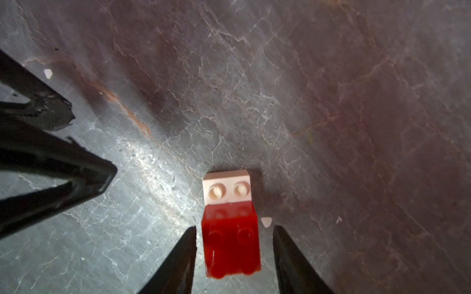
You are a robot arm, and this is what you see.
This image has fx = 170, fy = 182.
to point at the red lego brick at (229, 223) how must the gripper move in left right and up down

0 centimeters left and 1 centimeter up

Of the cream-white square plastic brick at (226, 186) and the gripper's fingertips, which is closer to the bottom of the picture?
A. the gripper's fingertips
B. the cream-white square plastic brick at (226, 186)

A

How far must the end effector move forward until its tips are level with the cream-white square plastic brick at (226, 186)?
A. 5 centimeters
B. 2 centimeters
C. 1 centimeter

B

